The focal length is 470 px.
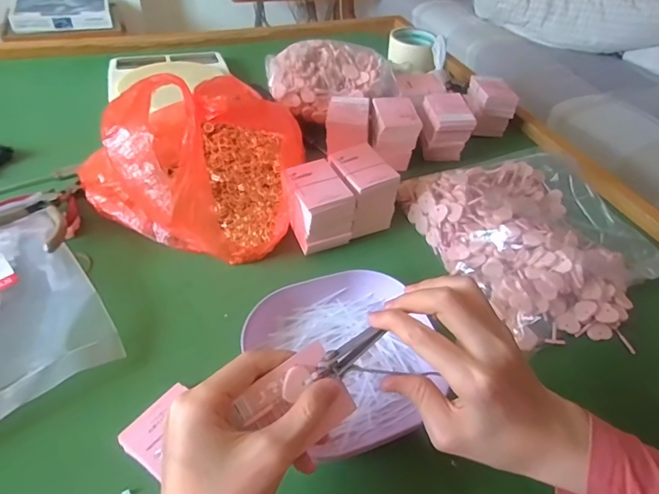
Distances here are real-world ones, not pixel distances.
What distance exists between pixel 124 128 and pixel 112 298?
0.495 feet

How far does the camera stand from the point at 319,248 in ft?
1.528

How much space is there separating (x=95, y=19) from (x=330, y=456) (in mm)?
1644

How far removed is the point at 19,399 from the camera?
1.171 ft

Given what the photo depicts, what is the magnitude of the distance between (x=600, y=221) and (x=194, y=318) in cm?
42.3

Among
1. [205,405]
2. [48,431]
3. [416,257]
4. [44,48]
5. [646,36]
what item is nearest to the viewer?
[205,405]

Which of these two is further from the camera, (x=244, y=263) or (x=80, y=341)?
(x=244, y=263)

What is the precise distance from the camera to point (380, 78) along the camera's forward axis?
56.2 centimetres

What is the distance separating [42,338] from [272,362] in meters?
0.206

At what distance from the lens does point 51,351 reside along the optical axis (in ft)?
1.243

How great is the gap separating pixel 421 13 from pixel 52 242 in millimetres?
1366

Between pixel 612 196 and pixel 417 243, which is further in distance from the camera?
pixel 612 196

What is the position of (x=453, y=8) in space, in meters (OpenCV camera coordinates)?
(0.414, -0.793, 1.429)

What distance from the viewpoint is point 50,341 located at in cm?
38.3

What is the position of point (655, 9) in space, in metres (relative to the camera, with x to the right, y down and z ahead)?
(0.827, -0.601, 1.031)

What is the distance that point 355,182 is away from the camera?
0.451 metres

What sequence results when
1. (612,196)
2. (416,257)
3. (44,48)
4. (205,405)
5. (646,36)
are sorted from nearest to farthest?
(205,405) → (416,257) → (612,196) → (44,48) → (646,36)

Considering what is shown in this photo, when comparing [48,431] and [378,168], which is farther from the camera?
[378,168]

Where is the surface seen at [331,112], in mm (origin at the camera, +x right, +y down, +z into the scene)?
(6, -161, 542)

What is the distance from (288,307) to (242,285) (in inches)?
2.52

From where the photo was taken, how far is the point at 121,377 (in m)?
0.396

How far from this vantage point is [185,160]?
372 mm

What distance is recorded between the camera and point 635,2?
1.050 metres
